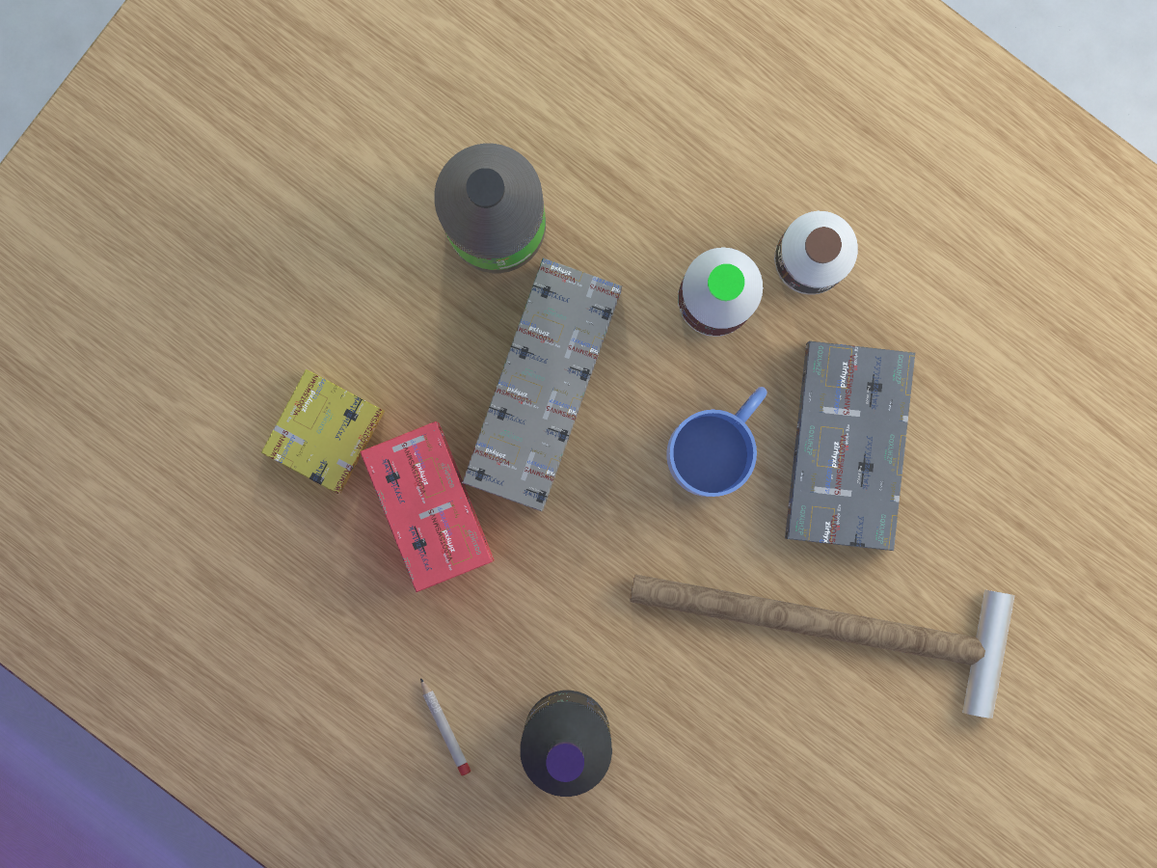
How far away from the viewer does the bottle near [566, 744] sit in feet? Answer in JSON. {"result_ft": 7.7}
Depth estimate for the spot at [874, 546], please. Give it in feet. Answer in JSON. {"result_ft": 8.5}
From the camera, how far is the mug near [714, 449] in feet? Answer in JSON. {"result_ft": 8.7}
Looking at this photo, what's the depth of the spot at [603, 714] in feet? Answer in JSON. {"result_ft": 8.4}
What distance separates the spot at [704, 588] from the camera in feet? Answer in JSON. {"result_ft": 8.6}
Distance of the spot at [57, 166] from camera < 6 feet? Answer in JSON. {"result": false}
